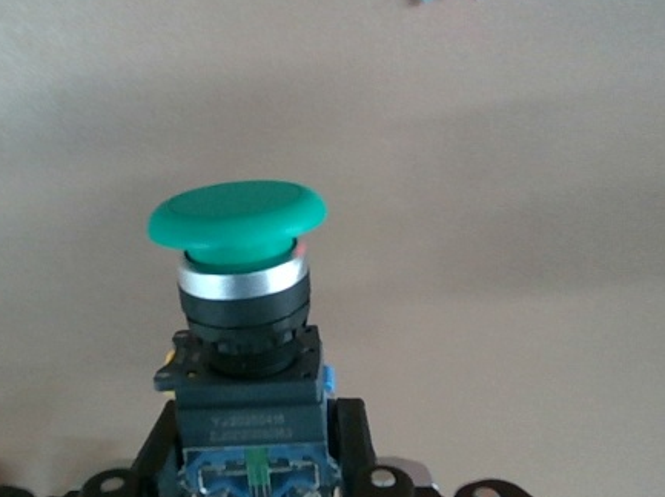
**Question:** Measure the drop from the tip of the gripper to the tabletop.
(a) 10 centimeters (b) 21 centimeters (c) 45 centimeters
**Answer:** a

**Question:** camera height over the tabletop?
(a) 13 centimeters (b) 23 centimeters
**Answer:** b

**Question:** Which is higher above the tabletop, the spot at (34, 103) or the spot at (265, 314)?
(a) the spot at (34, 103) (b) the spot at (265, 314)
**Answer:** b

